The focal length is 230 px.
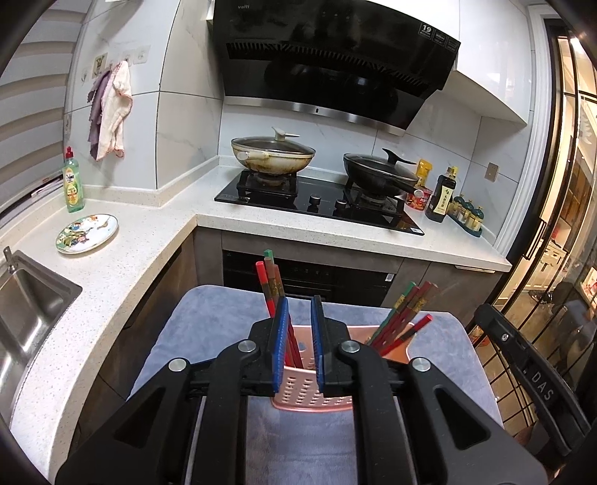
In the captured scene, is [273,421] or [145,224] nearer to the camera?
[273,421]

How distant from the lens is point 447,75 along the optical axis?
55.4 centimetres

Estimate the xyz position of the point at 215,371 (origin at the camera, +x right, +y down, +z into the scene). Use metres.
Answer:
(-0.026, 0.040, 0.060)

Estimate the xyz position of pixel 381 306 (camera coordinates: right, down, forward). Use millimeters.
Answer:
(317, 249, 827)

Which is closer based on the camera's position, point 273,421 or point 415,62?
point 273,421

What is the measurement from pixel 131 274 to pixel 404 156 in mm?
1262

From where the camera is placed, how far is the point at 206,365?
68mm

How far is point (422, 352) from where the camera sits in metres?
0.389

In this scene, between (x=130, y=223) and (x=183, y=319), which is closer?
(x=183, y=319)

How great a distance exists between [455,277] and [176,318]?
942 mm

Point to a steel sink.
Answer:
(26, 309)

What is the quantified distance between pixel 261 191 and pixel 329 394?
2.631ft

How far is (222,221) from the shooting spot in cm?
63.2

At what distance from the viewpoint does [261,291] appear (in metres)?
0.782

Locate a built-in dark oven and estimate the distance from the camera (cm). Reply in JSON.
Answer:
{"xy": [306, 276], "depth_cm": 74.9}

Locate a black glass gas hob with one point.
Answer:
(320, 205)

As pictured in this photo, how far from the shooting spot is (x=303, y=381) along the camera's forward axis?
223 mm

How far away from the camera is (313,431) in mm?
250

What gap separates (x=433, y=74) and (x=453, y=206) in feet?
2.511

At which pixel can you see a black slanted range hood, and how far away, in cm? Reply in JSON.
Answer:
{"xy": [335, 56], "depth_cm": 64.3}

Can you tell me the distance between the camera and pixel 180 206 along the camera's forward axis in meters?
0.644
